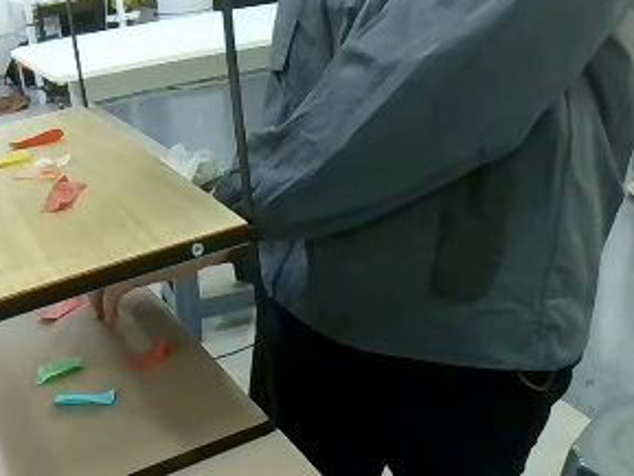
Measured from the camera, the spot at [176, 229] is 48.8 centimeters away.
The spot at [141, 325] is at a depth of 70.4 centimeters.
Relative to the camera, the spot at [51, 20] sits at a depth of 540.8 centimeters.
Measured from the camera, the spot at [180, 417] is 57.6 centimeters away.
Looking through the camera, the spot at [303, 468] is about 51.5 centimeters away.
Measured from the camera, the spot at [95, 167] is 60.6 centimeters away.
The 3D distance between the spot at [303, 468] and the spot at [205, 60] comes to 153.6 centimeters.
